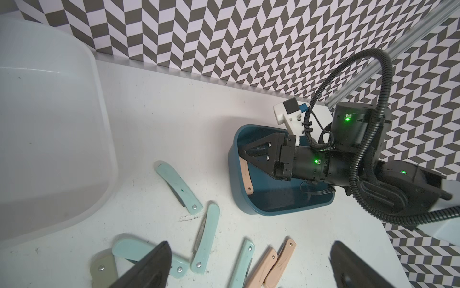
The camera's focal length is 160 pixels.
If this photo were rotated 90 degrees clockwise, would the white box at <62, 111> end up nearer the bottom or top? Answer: top
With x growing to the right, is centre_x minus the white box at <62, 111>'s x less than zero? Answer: no
